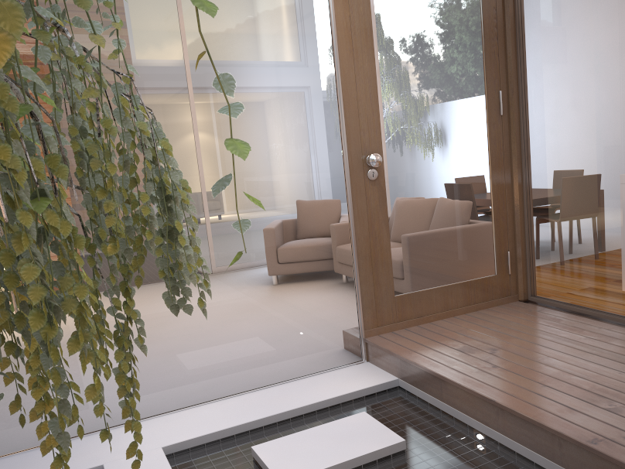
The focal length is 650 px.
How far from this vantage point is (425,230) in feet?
12.3

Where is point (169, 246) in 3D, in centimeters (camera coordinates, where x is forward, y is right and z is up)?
(128, -24, -2)

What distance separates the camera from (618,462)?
1.84 meters

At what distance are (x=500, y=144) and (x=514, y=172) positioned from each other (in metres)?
0.19

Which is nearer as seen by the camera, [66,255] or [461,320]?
[66,255]

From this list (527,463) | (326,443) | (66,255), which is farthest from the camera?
(326,443)

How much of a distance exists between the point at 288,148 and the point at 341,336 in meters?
1.04

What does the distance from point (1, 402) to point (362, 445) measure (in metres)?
1.54

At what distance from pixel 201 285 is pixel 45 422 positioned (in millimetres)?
388

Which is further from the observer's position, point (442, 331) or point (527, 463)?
point (442, 331)

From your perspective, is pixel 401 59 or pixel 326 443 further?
pixel 401 59

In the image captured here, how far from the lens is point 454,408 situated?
281 centimetres

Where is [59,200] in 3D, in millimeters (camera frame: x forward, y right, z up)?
(862, -277, 38)

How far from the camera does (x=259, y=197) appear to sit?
3434 mm

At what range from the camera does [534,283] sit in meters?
3.94

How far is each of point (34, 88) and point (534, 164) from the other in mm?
3208

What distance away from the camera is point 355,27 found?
3.52 metres

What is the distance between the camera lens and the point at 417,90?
368 cm

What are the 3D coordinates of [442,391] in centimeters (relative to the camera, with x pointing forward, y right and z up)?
(290, 59, -72)

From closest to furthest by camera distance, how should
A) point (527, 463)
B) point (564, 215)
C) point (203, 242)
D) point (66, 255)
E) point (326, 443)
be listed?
point (66, 255) → point (527, 463) → point (326, 443) → point (203, 242) → point (564, 215)

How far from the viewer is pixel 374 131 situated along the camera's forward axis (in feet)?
11.8

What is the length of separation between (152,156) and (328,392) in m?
2.24

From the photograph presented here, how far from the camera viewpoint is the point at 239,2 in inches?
131
